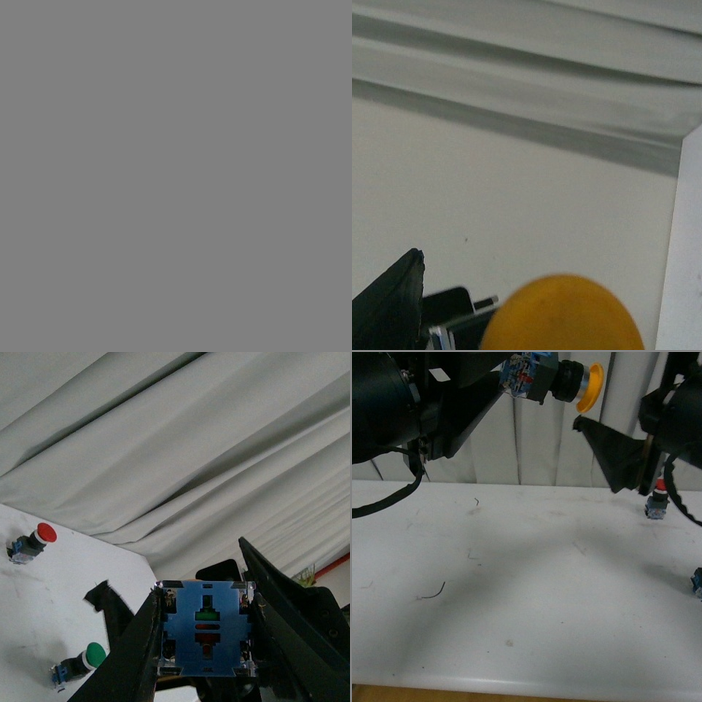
How far does the cap @ <562, 335> sit from the gripper fingertips (centimeters)? Number only.
2.4

